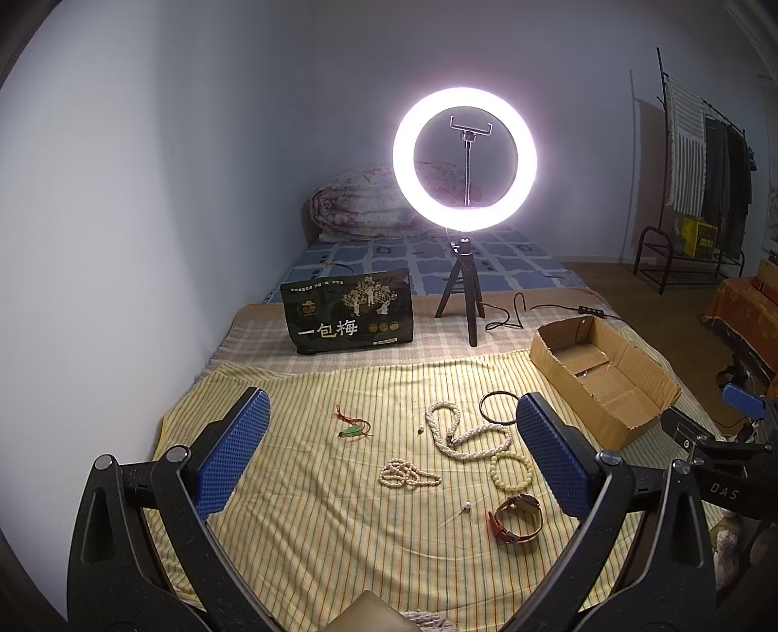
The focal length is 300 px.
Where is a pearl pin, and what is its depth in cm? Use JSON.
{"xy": [466, 507], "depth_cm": 27.7}
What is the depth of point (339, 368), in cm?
52.4
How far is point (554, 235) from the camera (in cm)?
178.9
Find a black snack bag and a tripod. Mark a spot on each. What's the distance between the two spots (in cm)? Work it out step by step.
Black snack bag: at (347, 311), depth ≈ 54.6 cm
Tripod: at (465, 270), depth ≈ 55.5 cm
Gap in the image plane ≈ 23.4 cm
Depth gap = 55.5 - 54.6 = 0.9 cm
Total distance = √(gap in the image plane² + depth gap²) = √(23.4² + 0.9²) = 23.4 cm
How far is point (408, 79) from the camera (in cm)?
135.5
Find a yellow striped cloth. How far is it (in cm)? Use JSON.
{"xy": [301, 511], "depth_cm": 28.2}
